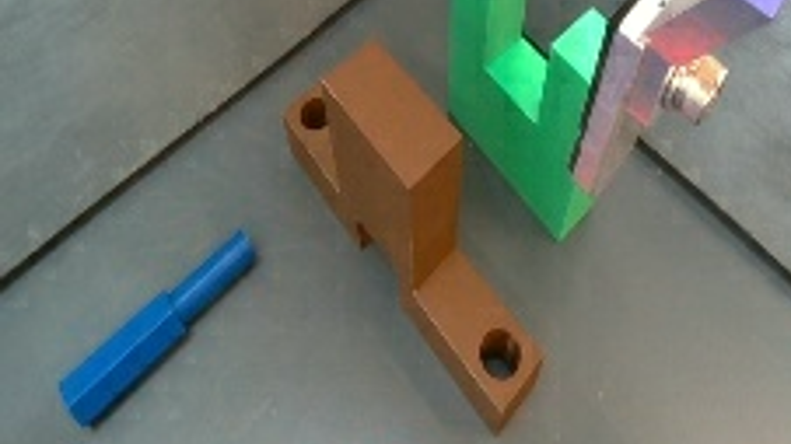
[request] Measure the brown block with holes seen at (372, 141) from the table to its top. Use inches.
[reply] Approximately 4.0in
